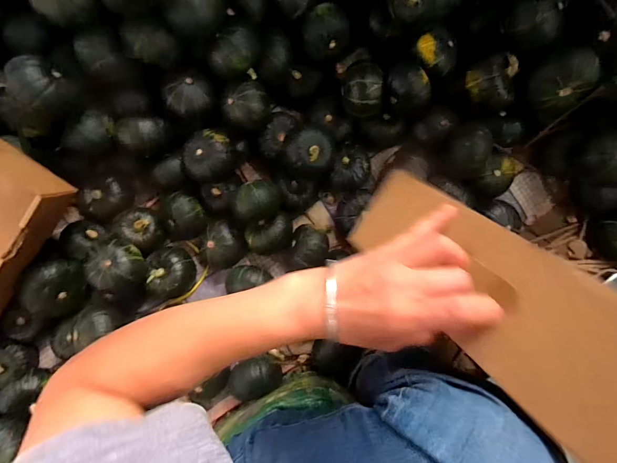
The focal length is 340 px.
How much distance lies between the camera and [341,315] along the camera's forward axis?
245 mm

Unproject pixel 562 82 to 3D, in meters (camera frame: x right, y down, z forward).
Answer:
(0.387, -0.227, 0.513)

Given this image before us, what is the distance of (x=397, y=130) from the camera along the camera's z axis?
1.968 ft

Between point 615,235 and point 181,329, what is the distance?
72.7cm

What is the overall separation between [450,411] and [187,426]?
0.585 ft

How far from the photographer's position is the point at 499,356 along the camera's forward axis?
217 millimetres

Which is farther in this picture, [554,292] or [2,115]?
[2,115]

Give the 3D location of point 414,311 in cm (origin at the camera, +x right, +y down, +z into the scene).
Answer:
(6.8, 5.1, 21.5)

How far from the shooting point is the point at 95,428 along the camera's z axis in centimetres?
22.5

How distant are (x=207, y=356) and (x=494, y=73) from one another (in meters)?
0.579

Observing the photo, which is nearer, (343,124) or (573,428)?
(573,428)

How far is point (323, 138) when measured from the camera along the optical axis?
55.4 centimetres

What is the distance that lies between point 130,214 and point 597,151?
78.7 centimetres

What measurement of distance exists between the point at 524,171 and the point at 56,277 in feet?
2.755

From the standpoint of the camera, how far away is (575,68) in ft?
1.641

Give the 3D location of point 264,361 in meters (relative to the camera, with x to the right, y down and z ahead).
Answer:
(-0.074, 0.220, 0.570)

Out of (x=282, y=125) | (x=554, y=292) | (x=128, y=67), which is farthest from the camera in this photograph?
(x=282, y=125)

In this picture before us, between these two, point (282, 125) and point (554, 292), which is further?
point (282, 125)

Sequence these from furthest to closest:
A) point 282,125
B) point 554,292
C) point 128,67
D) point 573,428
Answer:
point 282,125, point 128,67, point 554,292, point 573,428

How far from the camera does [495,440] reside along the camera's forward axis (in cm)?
19.1

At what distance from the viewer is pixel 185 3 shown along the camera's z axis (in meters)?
0.473

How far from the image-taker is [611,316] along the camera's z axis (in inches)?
7.27

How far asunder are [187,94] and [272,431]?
50.6 centimetres
